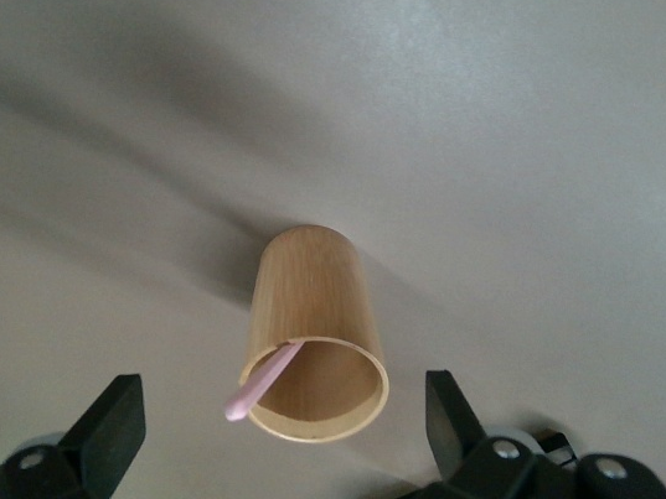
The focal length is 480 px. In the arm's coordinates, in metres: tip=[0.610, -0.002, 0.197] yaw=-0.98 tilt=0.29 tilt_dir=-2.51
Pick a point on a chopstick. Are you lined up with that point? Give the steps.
Chopstick: pixel (262, 381)
Going straight down, the gripper lands at: (295, 180)
Offset right in the image ≈ -0.011 m
Offset up in the image ≈ -0.022 m
Image right, in the arm's axes = (cos(yaw), sin(yaw)) = (cos(-0.98), sin(-0.98)) = (0.557, -0.830)
Image up, in the arm's axes = (-sin(yaw), cos(yaw)) = (0.830, 0.557)
Move = offset right · image right + offset up · image up = -0.011 · (0.557, -0.830) + (-0.022) · (0.830, 0.557) = (-0.024, -0.003) m
Goal = tip + move = (0.610, -0.002) + (-0.024, -0.003) = (0.586, -0.005) m
Distance to move = √((-0.024)² + (-0.003)²) = 0.024 m
Lined up (within 0.02 m)? 0.024 ≥ 0.02, so no
